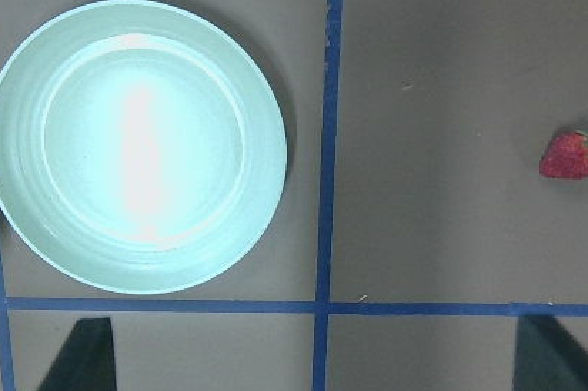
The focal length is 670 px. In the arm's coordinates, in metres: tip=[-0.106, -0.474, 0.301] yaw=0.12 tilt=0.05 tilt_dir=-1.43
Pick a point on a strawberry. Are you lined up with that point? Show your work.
Strawberry: pixel (573, 156)
Spot straight below the gripper: (292, 111)
Offset right in the picture: about 0.181 m
Offset up in the picture: about -0.028 m
Picture right, in the arm's axes = (cos(yaw), sin(yaw)) = (cos(0.12), sin(0.12)) = (0.993, 0.120)
Picture up, in the arm's axes = (-sin(yaw), cos(yaw)) = (-0.120, 0.993)
Move = offset right * picture right + offset up * picture up = 0.181 * (0.993, 0.120) + (-0.028) * (-0.120, 0.993) = (0.183, -0.006) m
New position = tip + move = (-0.106, -0.474) + (0.183, -0.006) = (0.077, -0.480) m
Distance to move = sqrt(0.183^2 + (-0.006)^2) = 0.183 m
Lined up (within 0.02 m)? 0.183 >= 0.02, so no
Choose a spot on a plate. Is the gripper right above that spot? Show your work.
Plate: pixel (134, 134)
Spot straight below the gripper: (292, 111)
Offset right in the picture: about -0.106 m
Offset up in the picture: about -0.013 m
Picture right, in the arm's axes = (cos(yaw), sin(yaw)) = (cos(0.12), sin(0.12)) = (0.993, 0.120)
Picture up, in the arm's axes = (-sin(yaw), cos(yaw)) = (-0.120, 0.993)
Move = offset right * picture right + offset up * picture up = -0.106 * (0.993, 0.120) + (-0.013) * (-0.120, 0.993) = (-0.104, -0.026) m
New position = tip + move = (-0.106, -0.474) + (-0.104, -0.026) = (-0.210, -0.500) m
Distance to move = sqrt((-0.104)^2 + (-0.026)^2) = 0.107 m
Lined up (within 0.02 m)? 0.107 >= 0.02, so no
